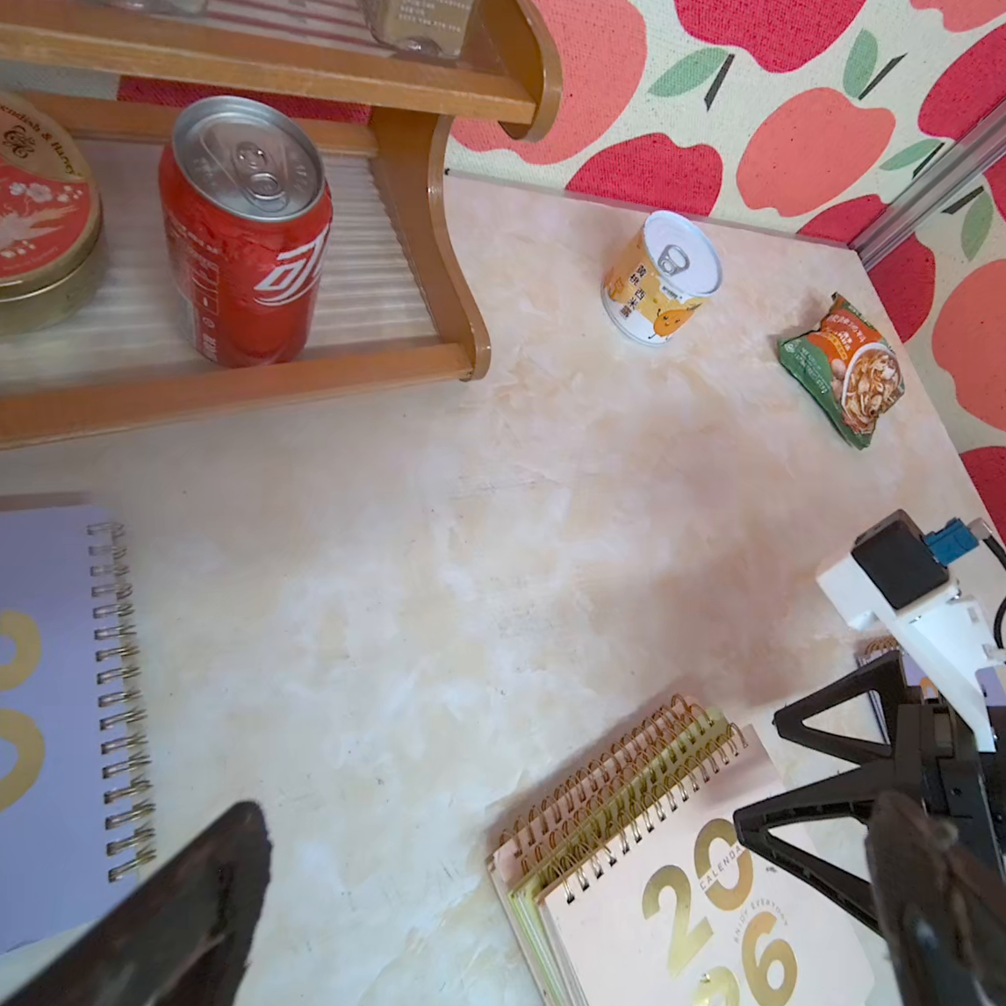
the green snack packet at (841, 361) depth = 21.7 inches
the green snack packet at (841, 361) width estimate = 4.2 inches
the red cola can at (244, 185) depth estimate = 9.0 inches
